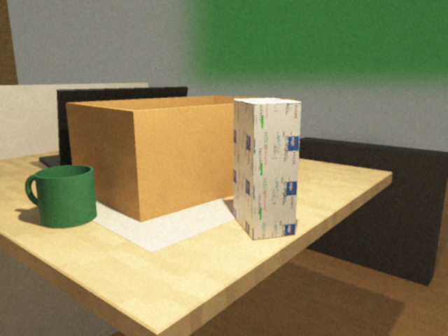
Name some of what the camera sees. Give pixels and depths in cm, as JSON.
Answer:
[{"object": "box", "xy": [266, 166], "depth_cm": 48.1}]

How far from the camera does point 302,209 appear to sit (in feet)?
2.029

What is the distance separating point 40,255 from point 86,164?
0.249 metres

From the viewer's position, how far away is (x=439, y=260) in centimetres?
195.7

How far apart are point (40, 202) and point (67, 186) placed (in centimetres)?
5.3

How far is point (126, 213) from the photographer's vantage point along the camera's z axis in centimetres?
59.4

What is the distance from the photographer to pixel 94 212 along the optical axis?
577 mm

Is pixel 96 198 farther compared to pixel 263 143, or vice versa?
pixel 96 198

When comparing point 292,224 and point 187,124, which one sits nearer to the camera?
point 292,224

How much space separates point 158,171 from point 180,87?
40.2 cm

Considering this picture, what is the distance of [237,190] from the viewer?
55.3cm

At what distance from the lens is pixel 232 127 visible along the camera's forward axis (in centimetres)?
66.2

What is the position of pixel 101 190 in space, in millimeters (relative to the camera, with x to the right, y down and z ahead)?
(-219, 41, 653)

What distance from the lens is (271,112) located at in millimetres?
465

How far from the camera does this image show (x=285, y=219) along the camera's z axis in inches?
19.97

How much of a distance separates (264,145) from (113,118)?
9.90 inches

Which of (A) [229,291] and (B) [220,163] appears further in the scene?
(B) [220,163]

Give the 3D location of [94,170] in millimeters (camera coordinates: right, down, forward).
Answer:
(-232, 4, 659)
